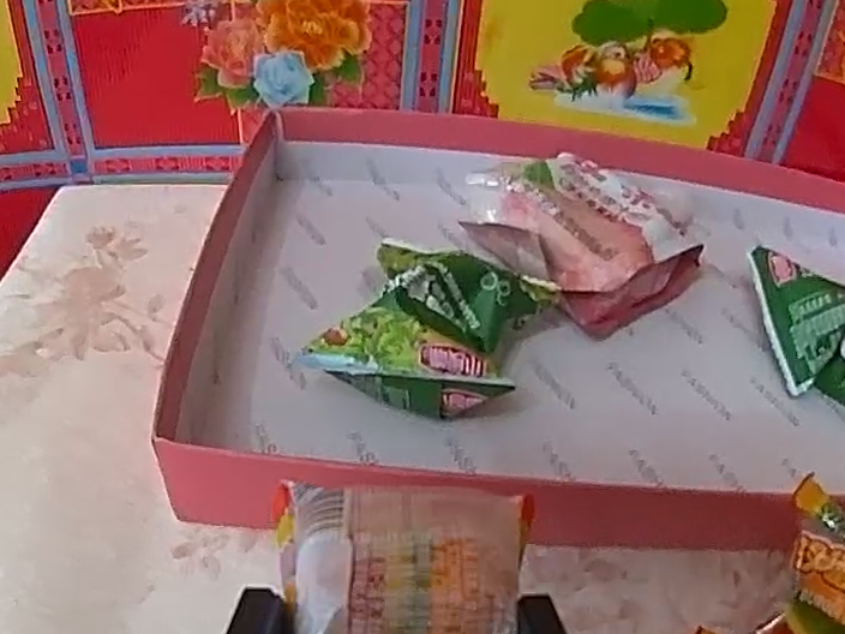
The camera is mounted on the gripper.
Operator: Where, left or right, would the shallow pink-rimmed box located at <649, 434> be in a top-bottom flipped copy of the picture?
Robot: Right.
Operator: With columns numbered from the right edge, is the column shift that would bring the shallow pink-rimmed box located at <649, 434> to the centre positive or negative?
Robot: Positive.
